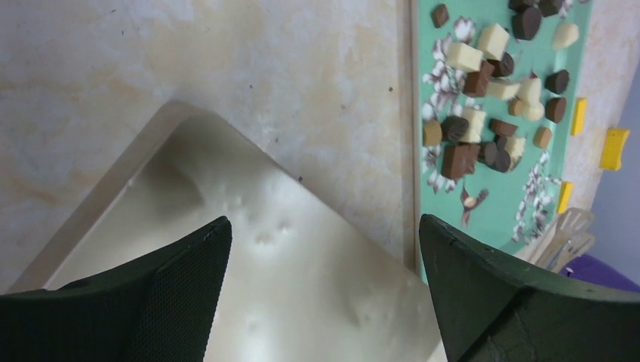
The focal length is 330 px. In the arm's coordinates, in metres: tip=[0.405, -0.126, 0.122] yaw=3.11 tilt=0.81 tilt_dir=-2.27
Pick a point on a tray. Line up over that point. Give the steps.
Tray: at (509, 215)
Going straight down, the gripper lands at: (284, 198)
Error right in the picture: about 0.389 m
Error up in the picture: about -0.113 m
Picture right, in the arm's axes = (cos(yaw), sin(yaw)) = (cos(3.11), sin(3.11)) = (-1.000, 0.032)
Picture up, in the arm's axes = (-sin(yaw), cos(yaw)) = (-0.032, -1.000)
Move = error right * picture right + error up * picture up = 0.389 * (-1.000, 0.032) + (-0.113) * (-0.032, -1.000) = (-0.385, 0.125) m
Goal = tip + move = (0.405, -0.126) + (-0.385, 0.125) = (0.020, -0.001) m
Distance to move = sqrt((-0.385)^2 + 0.125^2) = 0.405 m
Lined up to begin with (within 0.02 m)? 0.405 >= 0.02, so no
